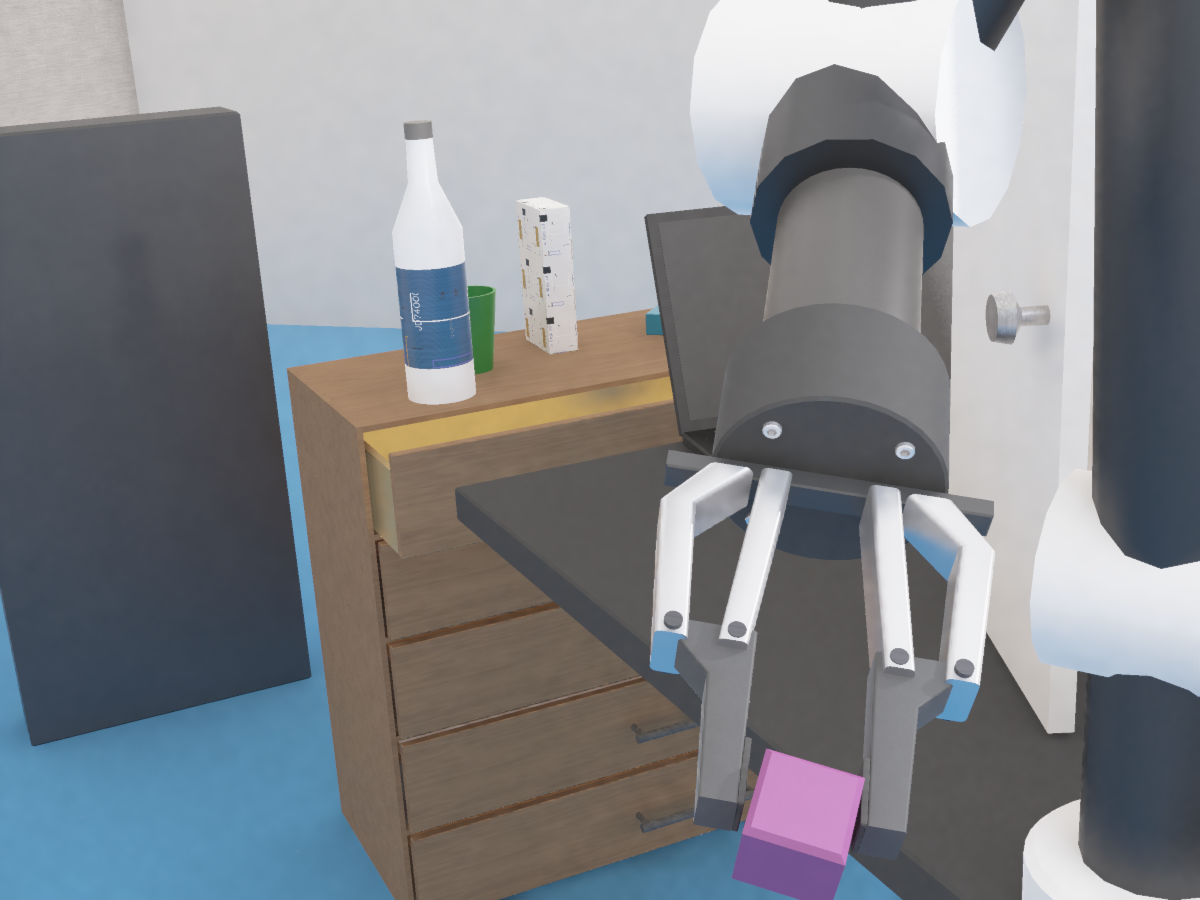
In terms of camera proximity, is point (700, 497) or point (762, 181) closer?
point (700, 497)

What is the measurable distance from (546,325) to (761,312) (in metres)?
0.542

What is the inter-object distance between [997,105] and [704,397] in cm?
80.4

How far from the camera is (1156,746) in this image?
58.9cm

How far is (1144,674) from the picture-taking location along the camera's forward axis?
1.910 ft

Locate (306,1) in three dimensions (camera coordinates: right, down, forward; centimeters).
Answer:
(-87.0, -132.9, 447.6)

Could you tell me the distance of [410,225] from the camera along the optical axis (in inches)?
63.17

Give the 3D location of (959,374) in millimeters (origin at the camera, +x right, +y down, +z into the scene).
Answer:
(227, -48, 952)

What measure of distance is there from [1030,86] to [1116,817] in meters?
0.368

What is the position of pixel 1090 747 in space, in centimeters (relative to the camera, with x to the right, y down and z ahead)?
(20.0, 12.1, 61.7)

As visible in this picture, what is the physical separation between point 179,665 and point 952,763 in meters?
1.754

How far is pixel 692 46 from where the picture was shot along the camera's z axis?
4135 millimetres

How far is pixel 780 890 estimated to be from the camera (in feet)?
1.069

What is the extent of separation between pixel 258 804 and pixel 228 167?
2.936 feet

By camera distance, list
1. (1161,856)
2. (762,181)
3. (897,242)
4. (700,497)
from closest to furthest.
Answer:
(700,497) → (897,242) → (762,181) → (1161,856)

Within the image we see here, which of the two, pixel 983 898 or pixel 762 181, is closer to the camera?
pixel 762 181

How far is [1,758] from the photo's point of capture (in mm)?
2229

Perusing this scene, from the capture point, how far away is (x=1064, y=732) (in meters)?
0.801

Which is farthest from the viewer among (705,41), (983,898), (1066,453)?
(1066,453)

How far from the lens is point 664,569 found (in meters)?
0.365

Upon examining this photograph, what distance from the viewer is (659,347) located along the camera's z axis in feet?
6.042

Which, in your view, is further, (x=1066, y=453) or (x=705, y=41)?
(x=1066, y=453)

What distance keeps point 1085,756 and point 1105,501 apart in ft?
0.395
